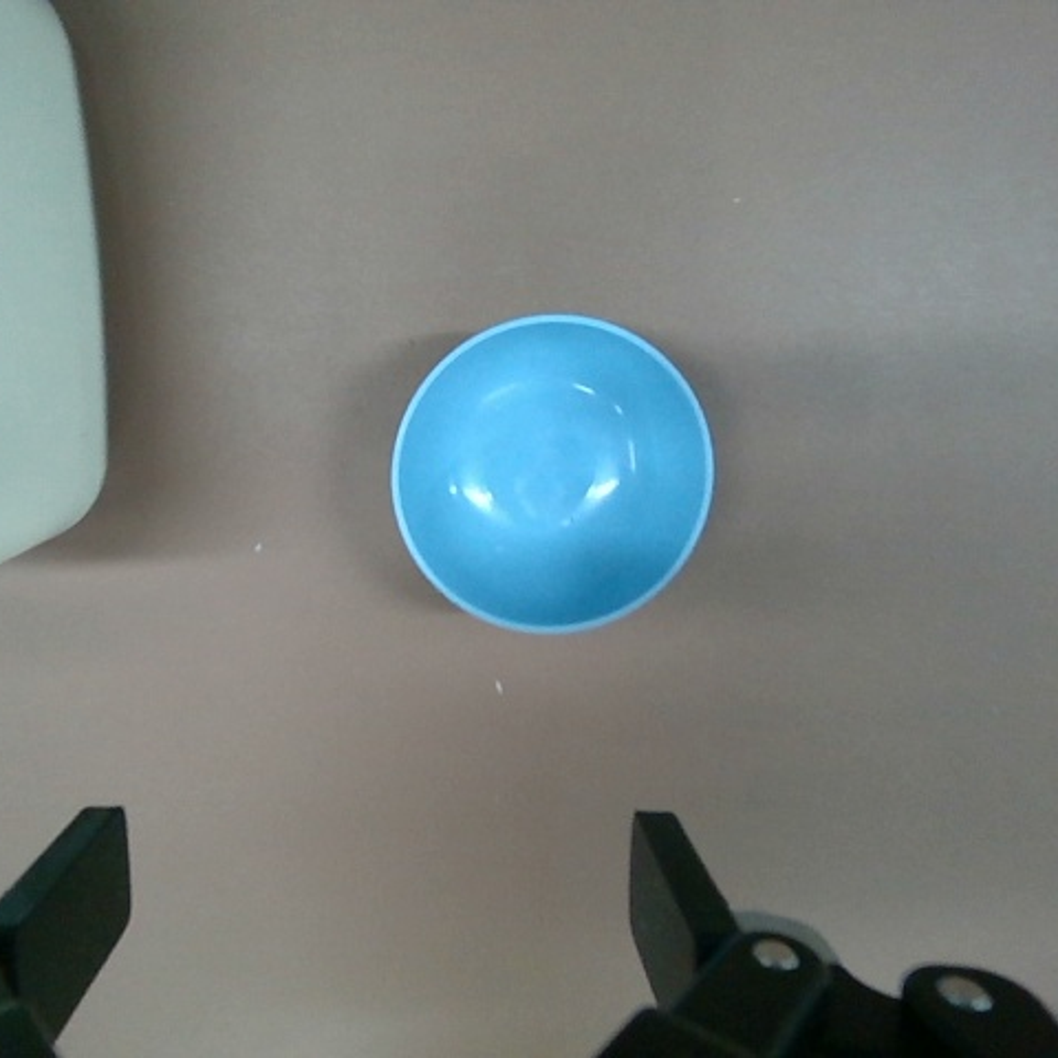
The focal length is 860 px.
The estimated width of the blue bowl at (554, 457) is 13.4 centimetres.
